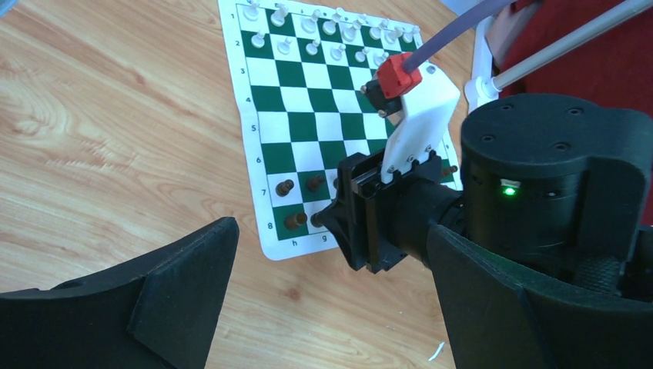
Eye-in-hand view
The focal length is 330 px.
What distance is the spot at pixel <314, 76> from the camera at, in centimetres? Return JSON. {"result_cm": 43.4}
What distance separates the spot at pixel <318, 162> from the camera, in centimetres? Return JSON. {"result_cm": 40.5}
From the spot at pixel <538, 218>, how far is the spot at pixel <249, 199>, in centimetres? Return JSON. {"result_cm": 27.8}
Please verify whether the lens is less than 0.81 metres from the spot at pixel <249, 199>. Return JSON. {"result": true}
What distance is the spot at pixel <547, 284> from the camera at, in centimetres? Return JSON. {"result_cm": 8.1}
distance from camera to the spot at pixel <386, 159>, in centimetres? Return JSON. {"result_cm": 22.0}
